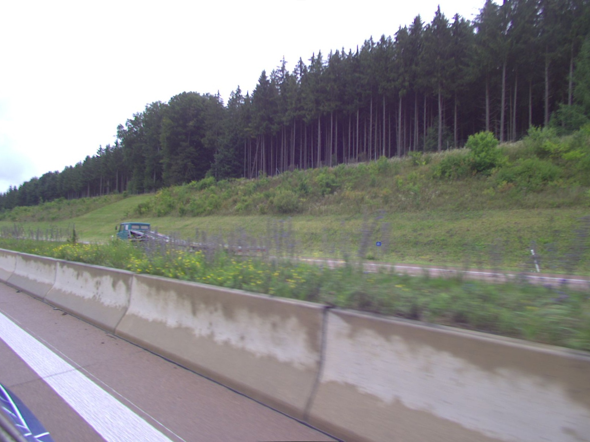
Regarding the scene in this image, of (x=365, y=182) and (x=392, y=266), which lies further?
(x=365, y=182)

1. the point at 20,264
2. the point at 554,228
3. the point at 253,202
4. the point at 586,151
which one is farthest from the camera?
the point at 253,202

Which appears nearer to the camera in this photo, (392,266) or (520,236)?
(392,266)

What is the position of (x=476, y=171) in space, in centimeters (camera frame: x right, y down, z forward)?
(1769, -470, 3532)

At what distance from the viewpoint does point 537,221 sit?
24.5m

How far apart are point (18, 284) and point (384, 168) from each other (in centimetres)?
4083

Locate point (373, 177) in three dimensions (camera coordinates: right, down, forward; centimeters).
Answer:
(923, -495, 4284)

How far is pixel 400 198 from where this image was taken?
35.5 metres

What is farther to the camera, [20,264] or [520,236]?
[520,236]

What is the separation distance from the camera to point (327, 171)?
178 feet

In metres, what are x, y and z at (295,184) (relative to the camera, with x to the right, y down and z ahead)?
(0.13, -5.00, 52.24)

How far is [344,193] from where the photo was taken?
3852 cm

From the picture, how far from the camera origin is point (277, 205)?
146ft

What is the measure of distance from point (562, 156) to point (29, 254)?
38376 millimetres

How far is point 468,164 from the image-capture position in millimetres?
35581

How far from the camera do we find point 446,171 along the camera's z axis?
3804 cm

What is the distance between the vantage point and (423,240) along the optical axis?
27.1 metres

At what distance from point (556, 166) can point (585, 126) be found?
14297mm

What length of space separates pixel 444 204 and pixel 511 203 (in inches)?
210

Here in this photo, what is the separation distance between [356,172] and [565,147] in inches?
840

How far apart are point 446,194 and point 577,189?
9.95 meters

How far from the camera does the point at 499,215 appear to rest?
2692 centimetres

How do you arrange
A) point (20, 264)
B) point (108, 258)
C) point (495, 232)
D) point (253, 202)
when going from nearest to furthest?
point (108, 258) < point (20, 264) < point (495, 232) < point (253, 202)
